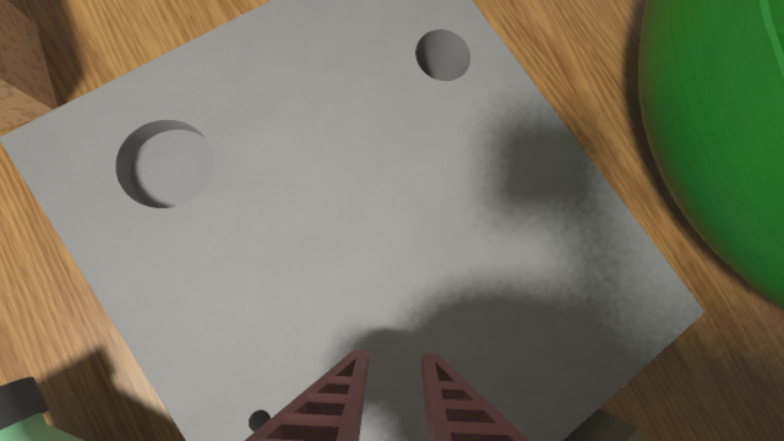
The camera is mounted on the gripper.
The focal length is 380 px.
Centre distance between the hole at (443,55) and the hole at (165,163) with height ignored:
121 mm
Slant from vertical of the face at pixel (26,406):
9 deg
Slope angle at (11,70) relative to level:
90 deg
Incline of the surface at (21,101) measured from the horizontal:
90 deg
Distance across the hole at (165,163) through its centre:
35 mm
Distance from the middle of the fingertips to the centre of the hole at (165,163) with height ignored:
109 mm
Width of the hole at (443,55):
24 mm
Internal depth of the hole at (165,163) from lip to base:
10 mm
